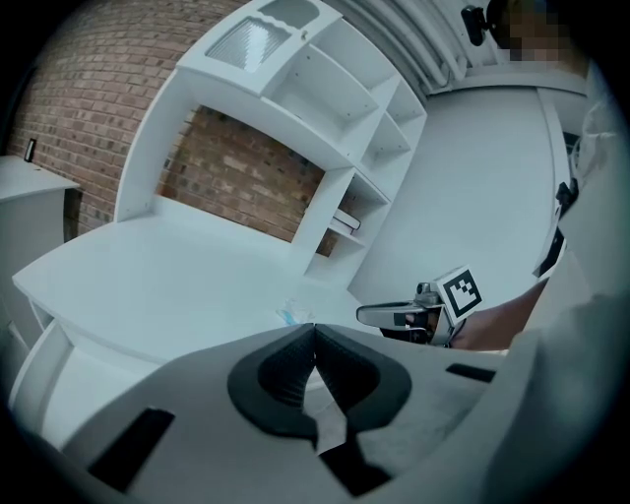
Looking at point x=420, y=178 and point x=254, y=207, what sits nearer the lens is point x=254, y=207.
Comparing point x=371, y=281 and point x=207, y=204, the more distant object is point x=371, y=281.
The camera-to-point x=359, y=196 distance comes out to 808 mm.
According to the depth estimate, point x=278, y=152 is 652 mm from the camera.
